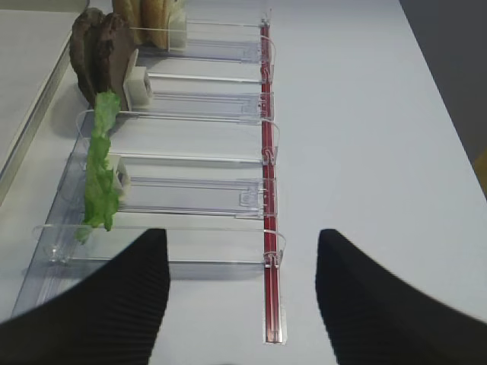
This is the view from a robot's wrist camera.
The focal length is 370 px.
Q1. The red strip @ [266, 152], left of the hand or right of it? Reply in plain English.
A1. Confirmed: right.

Q2. how far forward must the claw go to be level with the red strip @ [266, 152]
Answer in cm. Reply in plain English.
A2. Close to 24.3 centimeters.

